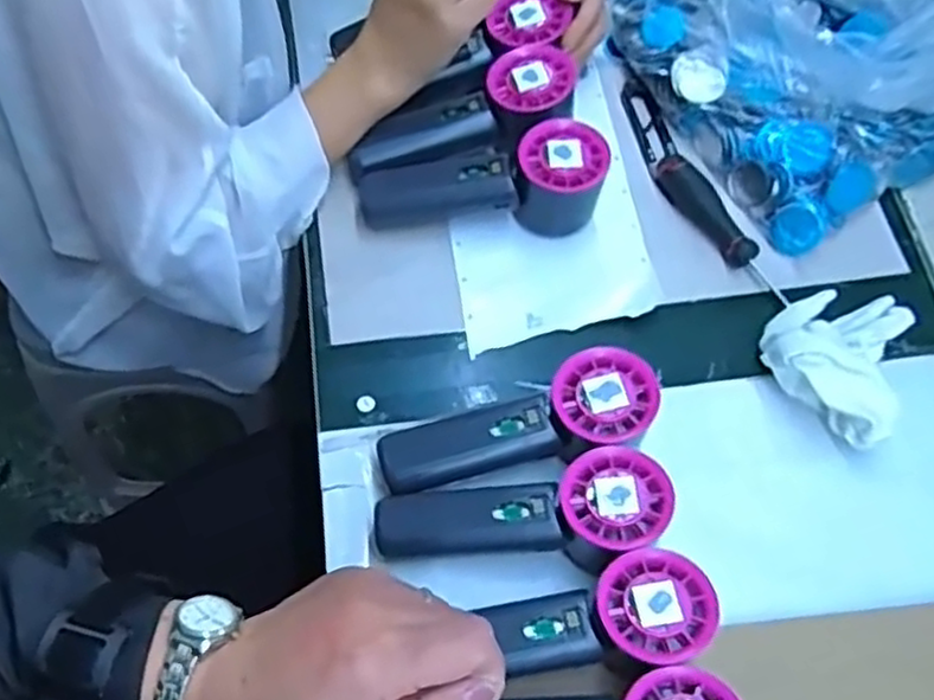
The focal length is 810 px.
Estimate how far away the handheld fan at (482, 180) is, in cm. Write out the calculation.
Edges: (362, 180), (604, 180)
Physical span: about 16.0 cm
Span in pixels = 604 - 362 = 242 px
Depth = focal length * physical span / span in pixels = 810 * 16.0 / 242 = 53.6 cm
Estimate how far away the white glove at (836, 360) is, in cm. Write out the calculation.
Edges: (836, 292), (836, 438)
Physical span: about 8.7 cm
Span in pixels = 438 - 292 = 146 px
Depth = focal length * physical span / span in pixels = 810 * 8.7 / 146 = 48.3 cm
